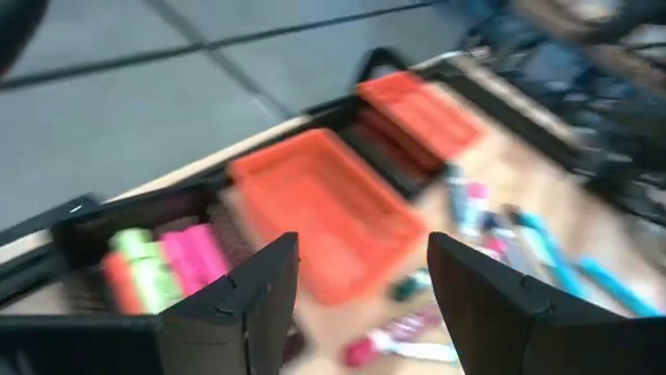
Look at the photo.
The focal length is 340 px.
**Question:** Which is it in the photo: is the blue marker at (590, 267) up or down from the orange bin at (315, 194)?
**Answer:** down

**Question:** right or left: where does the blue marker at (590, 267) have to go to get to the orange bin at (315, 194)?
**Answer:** left

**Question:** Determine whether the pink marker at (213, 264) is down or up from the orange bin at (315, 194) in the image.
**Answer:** down

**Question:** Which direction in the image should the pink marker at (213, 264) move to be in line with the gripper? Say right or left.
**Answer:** right

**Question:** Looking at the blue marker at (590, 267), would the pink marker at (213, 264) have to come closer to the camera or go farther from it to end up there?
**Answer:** farther

